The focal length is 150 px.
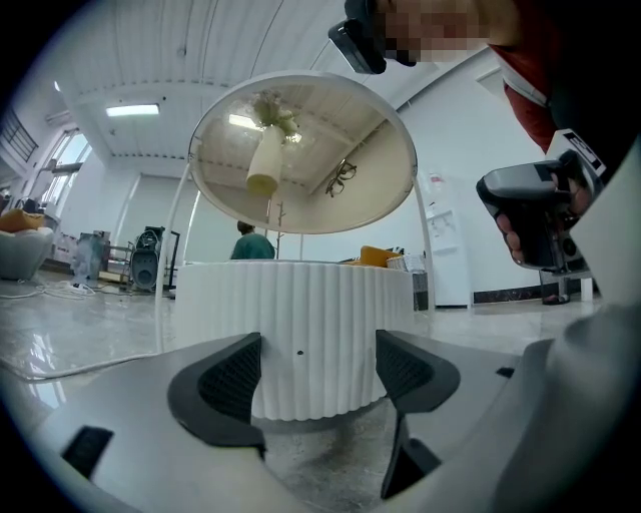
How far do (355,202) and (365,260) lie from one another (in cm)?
90.3

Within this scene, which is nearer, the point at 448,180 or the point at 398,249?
the point at 448,180

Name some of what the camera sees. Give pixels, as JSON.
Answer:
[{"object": "ribbed drawer", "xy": [299, 331]}]

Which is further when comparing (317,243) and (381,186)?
(317,243)

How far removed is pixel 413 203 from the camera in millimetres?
1520

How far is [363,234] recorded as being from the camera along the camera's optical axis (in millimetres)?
2185

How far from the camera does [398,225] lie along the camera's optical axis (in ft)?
5.537

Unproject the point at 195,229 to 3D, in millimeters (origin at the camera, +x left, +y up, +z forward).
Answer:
(2605, 583, 2581)

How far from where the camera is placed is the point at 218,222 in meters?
2.865

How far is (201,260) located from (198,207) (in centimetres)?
113.3

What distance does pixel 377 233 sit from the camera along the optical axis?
6.426 feet

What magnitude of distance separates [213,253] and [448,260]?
368.2 centimetres

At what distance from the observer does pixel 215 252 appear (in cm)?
278.2

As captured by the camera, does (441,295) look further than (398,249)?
No

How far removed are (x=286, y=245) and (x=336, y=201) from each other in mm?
3160

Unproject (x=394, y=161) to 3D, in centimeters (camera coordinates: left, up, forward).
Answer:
(-15.2, 20.2, 26.9)

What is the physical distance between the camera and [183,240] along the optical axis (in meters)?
2.426

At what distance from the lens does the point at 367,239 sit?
2103mm
